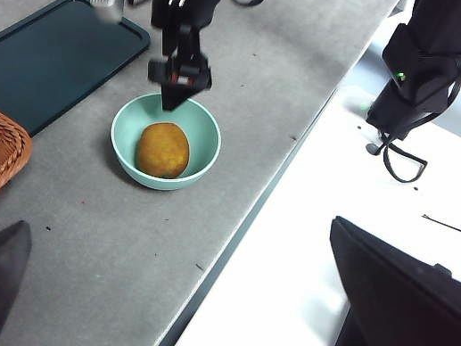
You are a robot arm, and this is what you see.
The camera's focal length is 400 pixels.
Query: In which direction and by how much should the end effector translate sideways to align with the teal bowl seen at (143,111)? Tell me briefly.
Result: 4.8cm to the left.
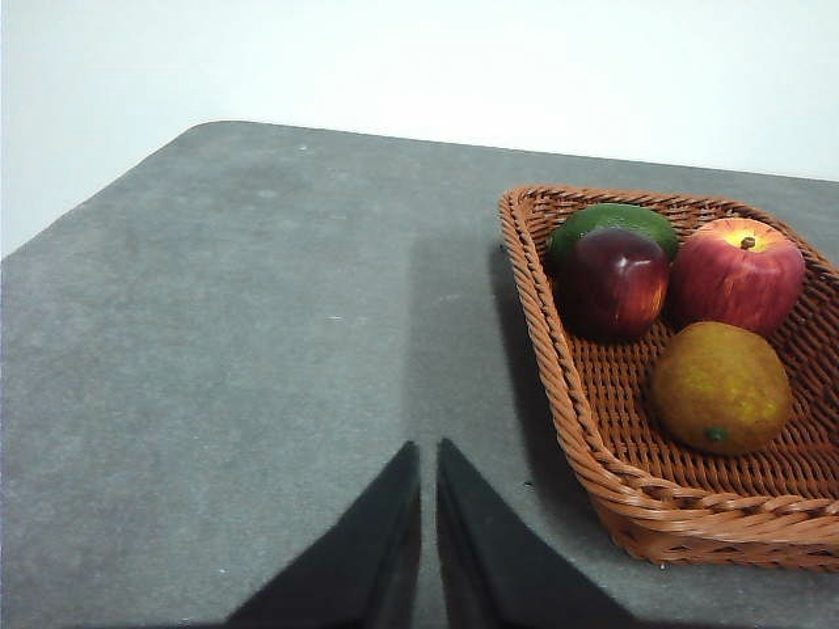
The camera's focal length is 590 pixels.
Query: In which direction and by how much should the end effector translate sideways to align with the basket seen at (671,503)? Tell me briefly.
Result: 7.9cm to the right.
